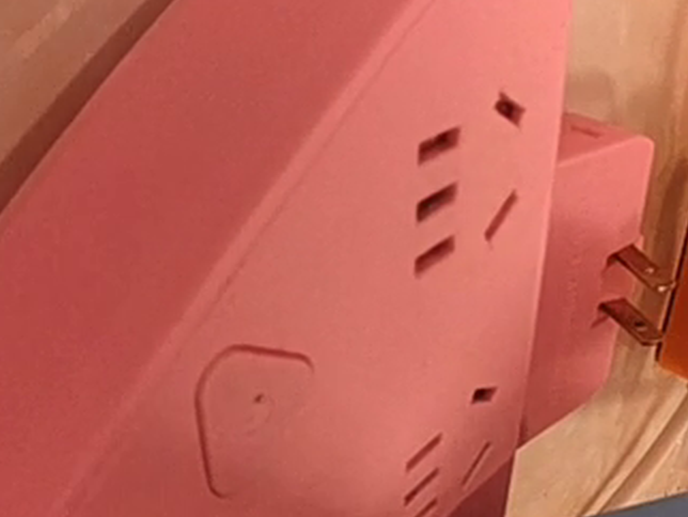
### Work out how far pixel (323, 387) is from the camera's viewpoint. Report lengths in inches. Roughly is fine.
3 inches

### please estimate depth for pixel (631, 306)
Report lengths in inches. Roughly is fine.
6 inches

### What's the range from the camera to pixel (274, 473), in inches? Roughly is fine.
3 inches

### Pixel (477, 428) vs pixel (229, 389): is the first one farther from the camera?
Yes

### Pixel (229, 389) from pixel (383, 148), distance, in inches? Roughly is fine.
1 inch

### Please compute the straight-line distance between pixel (631, 306) and pixel (323, 387). Report lengths in inches. Roughly is fine.
4 inches

### the depth at pixel (302, 488), in inches? Roughly is fine.
3 inches

